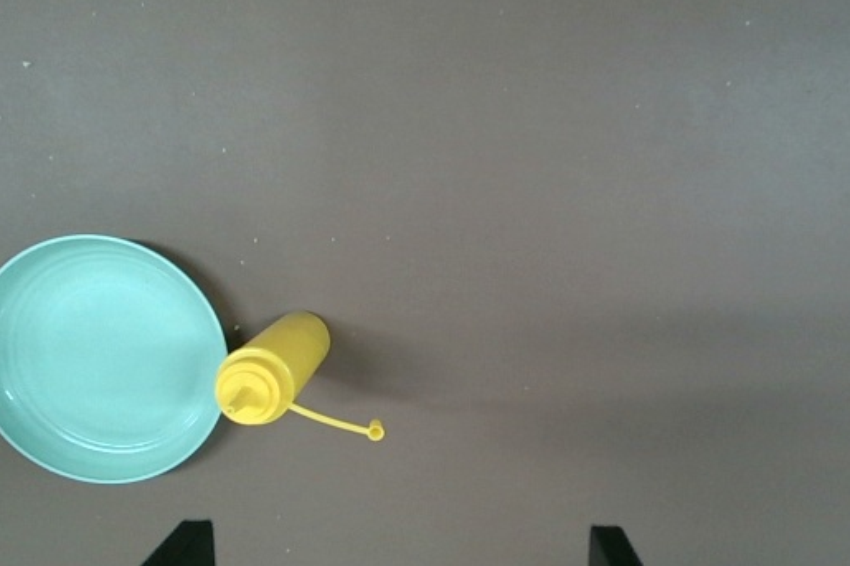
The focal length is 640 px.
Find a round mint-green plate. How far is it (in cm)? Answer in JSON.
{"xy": [99, 344], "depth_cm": 50.7}
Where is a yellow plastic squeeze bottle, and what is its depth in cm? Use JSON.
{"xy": [259, 382], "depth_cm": 37.1}
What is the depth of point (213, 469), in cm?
53.4
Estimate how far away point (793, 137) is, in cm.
50.0
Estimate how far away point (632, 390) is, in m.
0.532
